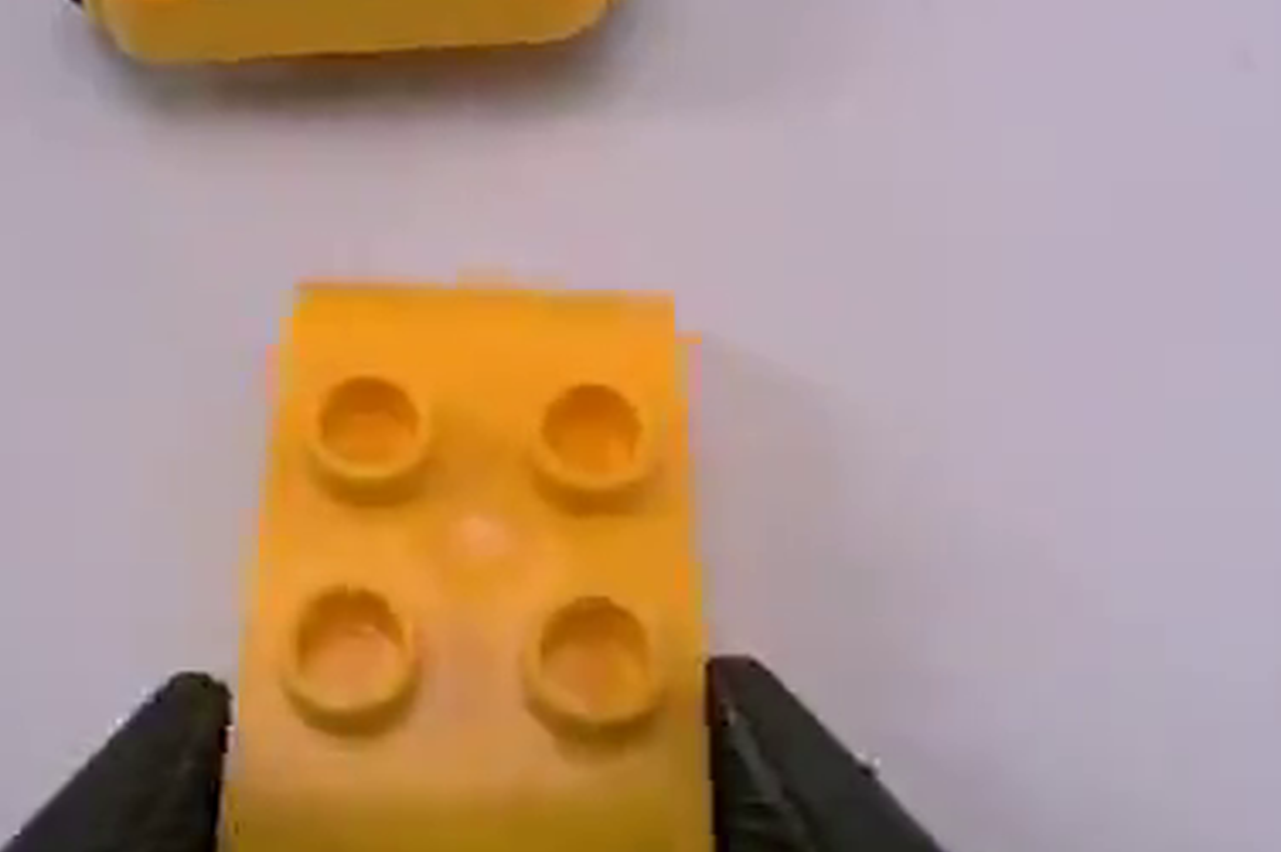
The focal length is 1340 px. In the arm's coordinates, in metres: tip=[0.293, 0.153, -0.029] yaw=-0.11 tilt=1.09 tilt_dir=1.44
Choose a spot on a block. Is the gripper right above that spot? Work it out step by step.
Block: at (475, 523)
Spot straight below the gripper: (470, 740)
Gap right in the image ~ 0.000 m
Gap up in the image ~ 0.011 m
Image right, in the arm's axes = (cos(yaw), sin(yaw)) = (cos(-0.11), sin(-0.11)) = (0.994, -0.110)
Image up, in the arm's axes = (-sin(yaw), cos(yaw)) = (0.110, 0.994)
Move = gap right * image right + gap up * image up = 0.000 * (0.994, -0.110) + 0.011 * (0.110, 0.994) = (0.001, 0.011) m
New position = tip + move = (0.293, 0.153) + (0.001, 0.011) = (0.294, 0.164) m
Distance to move = sqrt(0.001**2 + 0.011**2) = 0.011 m
Lined up (within 0.02 m)? 0.011 < 0.02, so yes
